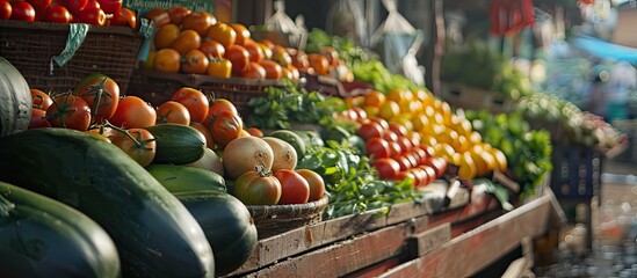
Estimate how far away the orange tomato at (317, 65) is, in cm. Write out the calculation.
Endpoints: (309, 64), (330, 64)
Actual size ~ 14.7 cm
Apparent size = 330 - 309 = 21 px
Focal length ~ 870 px
Depth = focal length * actual size / apparent size = 870 * 14.7 / 21 = 609.0 cm
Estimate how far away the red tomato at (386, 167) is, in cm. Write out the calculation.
Endpoints: (374, 166), (400, 166)
Actual size ~ 15.4 cm
Apparent size = 400 - 374 = 26 px
Depth = focal length * actual size / apparent size = 870 * 15.4 / 26 = 515.3 cm
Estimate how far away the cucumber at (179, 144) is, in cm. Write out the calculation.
Endpoints: (146, 128), (203, 153)
Actual size ~ 21.8 cm
Apparent size = sqrt((203 - 146)**2 + (153 - 128)**2) = 62 px
Depth = focal length * actual size / apparent size = 870 * 21.8 / 62 = 305.9 cm
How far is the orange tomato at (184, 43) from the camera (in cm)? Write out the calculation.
Endpoints: (196, 31), (180, 53)
Actual size ~ 14.7 cm
Apparent size = sqrt((196 - 180)**2 + (53 - 31)**2) = 27 px
Depth = focal length * actual size / apparent size = 870 * 14.7 / 27 = 473.7 cm
